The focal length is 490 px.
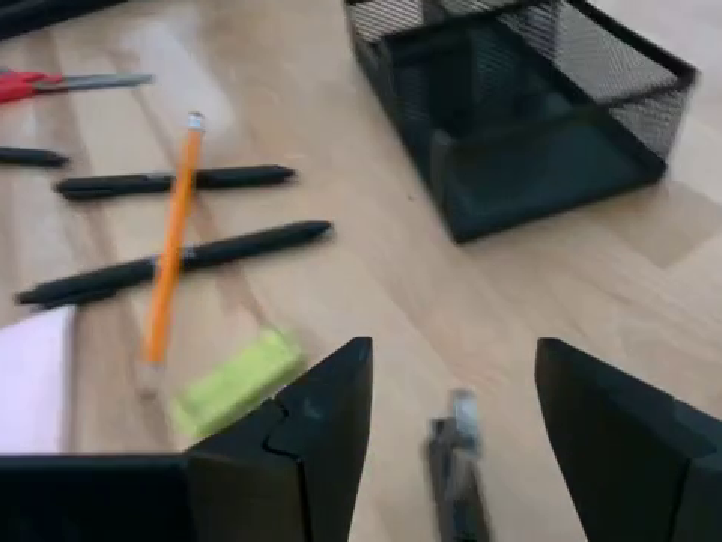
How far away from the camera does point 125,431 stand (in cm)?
18.6

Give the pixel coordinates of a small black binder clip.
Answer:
[453, 453]

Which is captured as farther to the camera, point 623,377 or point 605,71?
point 605,71

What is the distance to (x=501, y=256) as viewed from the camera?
0.202 m

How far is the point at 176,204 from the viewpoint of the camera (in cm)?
25.3

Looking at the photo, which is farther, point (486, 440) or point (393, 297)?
point (393, 297)

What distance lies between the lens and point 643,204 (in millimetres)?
204

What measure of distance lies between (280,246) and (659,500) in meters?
0.189

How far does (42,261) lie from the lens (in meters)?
0.264

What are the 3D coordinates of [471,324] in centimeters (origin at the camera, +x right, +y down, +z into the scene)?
(4.3, 2.0, 18.4)

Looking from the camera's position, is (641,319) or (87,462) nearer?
(87,462)

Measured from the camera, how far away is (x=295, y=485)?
5.7 cm

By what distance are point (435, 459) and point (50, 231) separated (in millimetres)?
245

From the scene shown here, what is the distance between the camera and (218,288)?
224 millimetres

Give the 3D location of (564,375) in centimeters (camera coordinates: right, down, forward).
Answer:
(3.7, 1.9, 8.6)

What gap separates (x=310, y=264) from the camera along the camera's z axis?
0.730 feet

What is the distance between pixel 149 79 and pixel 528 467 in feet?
1.258

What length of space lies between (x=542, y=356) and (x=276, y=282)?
0.143 meters
